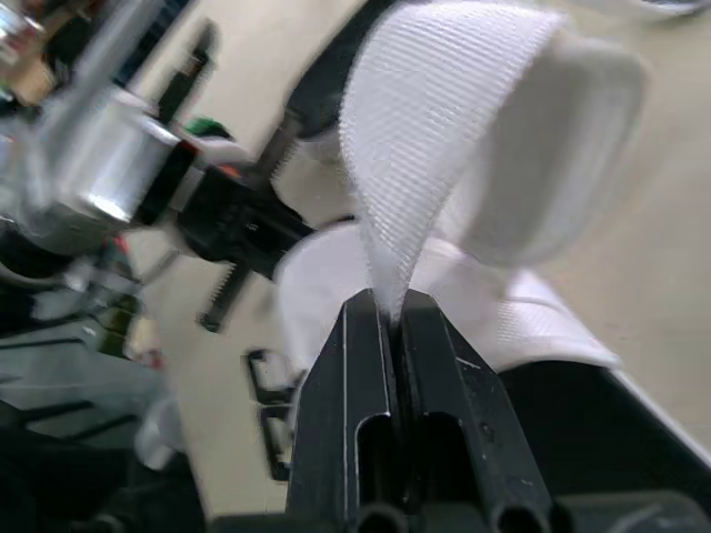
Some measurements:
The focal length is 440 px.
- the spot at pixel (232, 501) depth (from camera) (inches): 8.7
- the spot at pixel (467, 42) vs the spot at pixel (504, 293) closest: spot at pixel (467, 42)
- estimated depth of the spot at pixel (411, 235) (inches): 2.9
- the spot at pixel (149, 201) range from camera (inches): 6.8
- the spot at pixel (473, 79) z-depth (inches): 2.8
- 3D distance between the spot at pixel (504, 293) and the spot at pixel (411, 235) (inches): 2.1
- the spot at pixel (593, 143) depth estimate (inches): 3.7
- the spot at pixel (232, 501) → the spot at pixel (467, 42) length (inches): 9.1
